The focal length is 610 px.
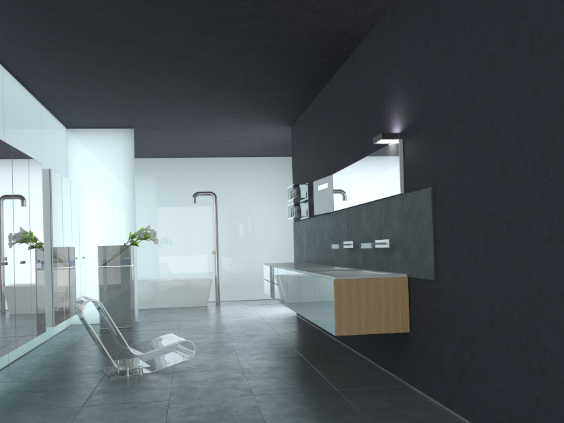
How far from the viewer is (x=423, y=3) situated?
17.7 feet

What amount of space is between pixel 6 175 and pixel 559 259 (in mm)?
5409

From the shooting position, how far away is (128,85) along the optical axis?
29.1 feet

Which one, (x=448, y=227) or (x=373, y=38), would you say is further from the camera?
(x=373, y=38)

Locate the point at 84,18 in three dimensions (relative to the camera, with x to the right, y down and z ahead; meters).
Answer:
(-2.04, -1.98, 6.30)

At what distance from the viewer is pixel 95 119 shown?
11.0 meters

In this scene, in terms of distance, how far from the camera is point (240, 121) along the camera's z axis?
1157 centimetres

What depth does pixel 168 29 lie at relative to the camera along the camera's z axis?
6661mm

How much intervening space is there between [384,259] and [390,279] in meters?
0.71

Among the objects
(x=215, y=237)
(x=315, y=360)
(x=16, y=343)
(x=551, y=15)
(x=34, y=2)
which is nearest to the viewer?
(x=551, y=15)

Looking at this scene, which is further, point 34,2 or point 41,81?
point 41,81

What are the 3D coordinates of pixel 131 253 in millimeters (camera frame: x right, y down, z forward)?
(-2752, 762, 11019)

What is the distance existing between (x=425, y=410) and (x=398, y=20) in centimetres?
368

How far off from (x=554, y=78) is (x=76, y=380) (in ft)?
17.9

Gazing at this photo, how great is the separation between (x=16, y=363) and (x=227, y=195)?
8867 mm

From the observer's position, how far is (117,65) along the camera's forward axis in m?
7.88

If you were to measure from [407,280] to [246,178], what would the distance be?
34.6 feet

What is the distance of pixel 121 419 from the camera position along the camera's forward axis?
16.1 feet

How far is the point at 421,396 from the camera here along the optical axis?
17.7 ft

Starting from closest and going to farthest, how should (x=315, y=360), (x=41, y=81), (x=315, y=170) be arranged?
(x=315, y=360) → (x=41, y=81) → (x=315, y=170)

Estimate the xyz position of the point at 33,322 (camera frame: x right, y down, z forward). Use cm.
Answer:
(-301, 135, 727)

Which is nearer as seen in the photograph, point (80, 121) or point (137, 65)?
point (137, 65)

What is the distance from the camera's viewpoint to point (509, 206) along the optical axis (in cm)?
399
